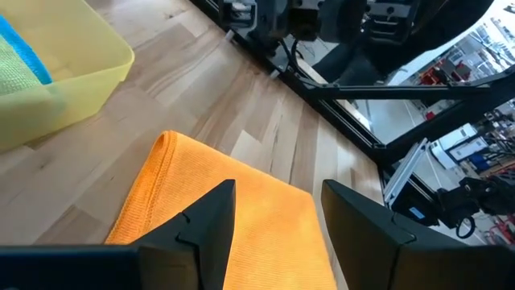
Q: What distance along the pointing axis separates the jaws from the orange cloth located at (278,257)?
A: 4.6 inches
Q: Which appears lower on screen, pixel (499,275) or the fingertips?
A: pixel (499,275)
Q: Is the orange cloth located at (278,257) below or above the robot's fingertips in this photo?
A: below
